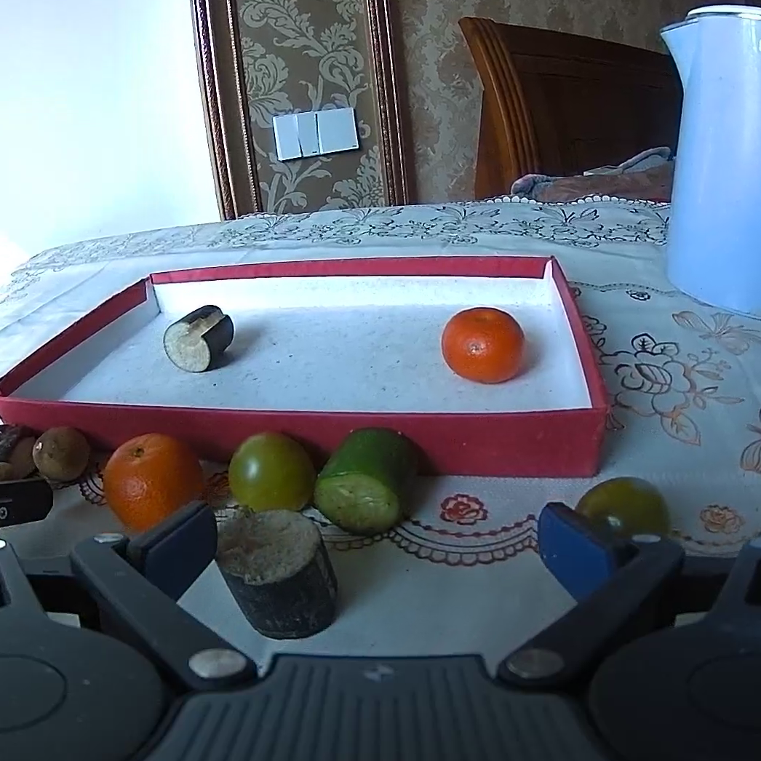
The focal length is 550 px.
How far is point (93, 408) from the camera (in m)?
0.237
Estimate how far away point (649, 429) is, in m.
0.229
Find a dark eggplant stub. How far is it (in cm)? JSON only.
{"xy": [280, 581], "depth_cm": 14.5}
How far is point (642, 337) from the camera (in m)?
0.308
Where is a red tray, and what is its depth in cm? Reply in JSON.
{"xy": [294, 420], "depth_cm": 21.2}
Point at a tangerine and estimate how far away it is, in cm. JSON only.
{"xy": [481, 345], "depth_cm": 26.3}
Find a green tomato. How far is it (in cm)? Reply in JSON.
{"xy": [271, 471], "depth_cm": 19.7}
